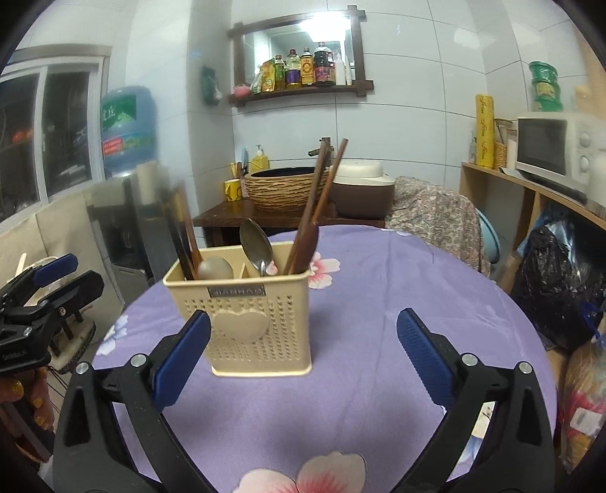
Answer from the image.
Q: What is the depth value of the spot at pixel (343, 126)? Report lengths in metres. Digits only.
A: 1.074
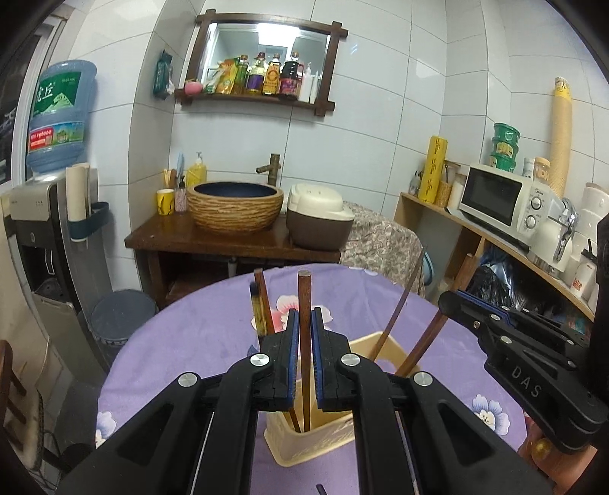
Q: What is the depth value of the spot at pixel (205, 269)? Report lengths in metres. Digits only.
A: 1.052
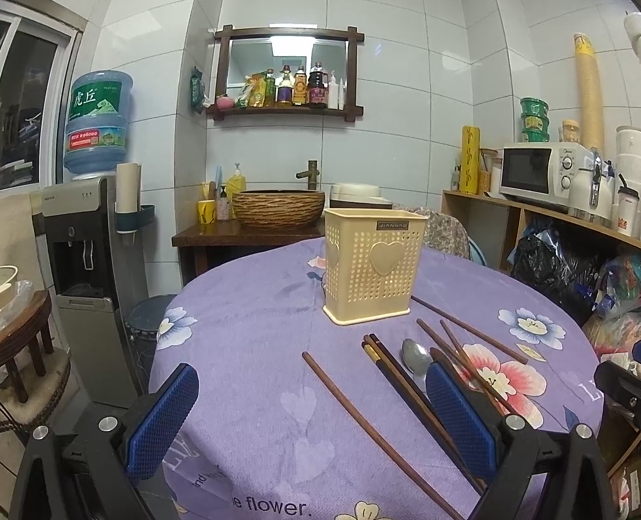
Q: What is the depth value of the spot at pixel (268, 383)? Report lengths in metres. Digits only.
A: 0.266
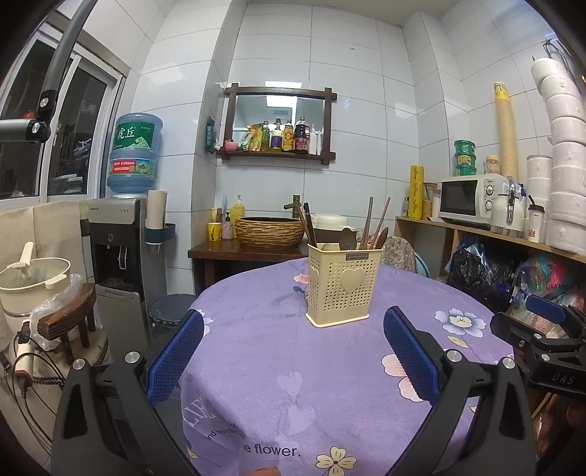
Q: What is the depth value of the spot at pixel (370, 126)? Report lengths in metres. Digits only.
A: 1.395
